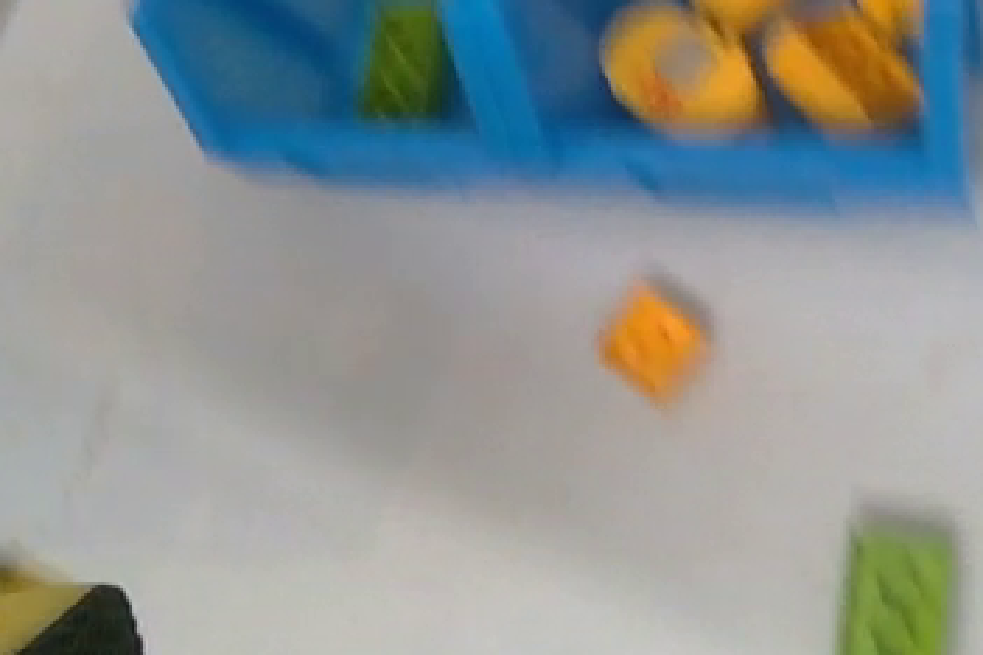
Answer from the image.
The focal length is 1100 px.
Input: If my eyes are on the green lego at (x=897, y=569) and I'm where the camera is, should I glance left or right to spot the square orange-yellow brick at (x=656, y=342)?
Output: Left.
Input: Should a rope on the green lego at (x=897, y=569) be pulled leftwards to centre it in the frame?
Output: Yes.
